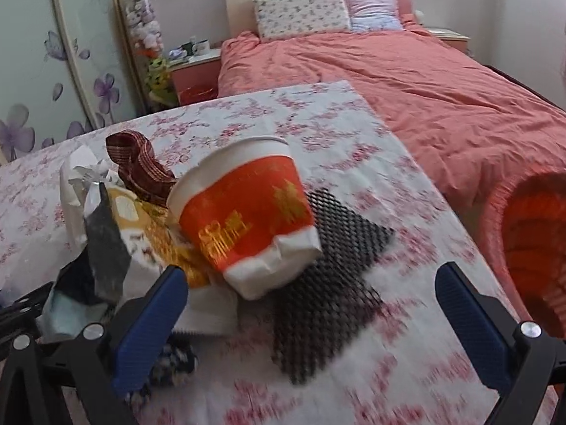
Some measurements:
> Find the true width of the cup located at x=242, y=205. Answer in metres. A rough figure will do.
That'd be about 0.07 metres.
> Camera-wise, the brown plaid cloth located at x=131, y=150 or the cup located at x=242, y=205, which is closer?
The cup, I think.
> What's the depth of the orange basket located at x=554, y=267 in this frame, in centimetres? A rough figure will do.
33 centimetres.
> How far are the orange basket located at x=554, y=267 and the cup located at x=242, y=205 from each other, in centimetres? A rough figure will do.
45 centimetres
